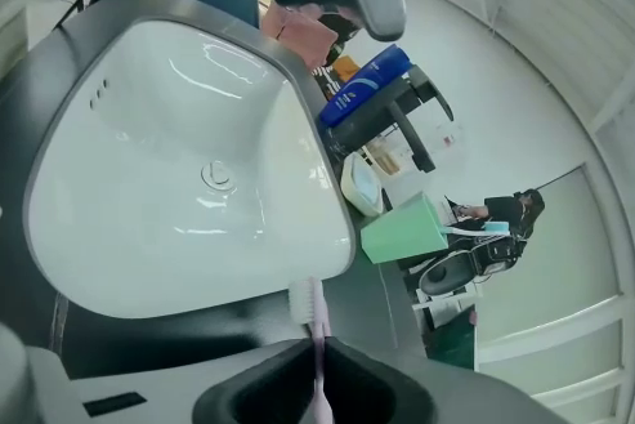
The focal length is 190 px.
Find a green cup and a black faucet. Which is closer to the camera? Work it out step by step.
Green cup: pixel (406, 232), depth ≈ 19.9 cm
Black faucet: pixel (389, 106), depth ≈ 23.7 cm
Comparison: 19.9 < 23.7
Answer: green cup
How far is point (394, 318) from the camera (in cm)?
23.5
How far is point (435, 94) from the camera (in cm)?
20.8
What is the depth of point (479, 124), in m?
1.757
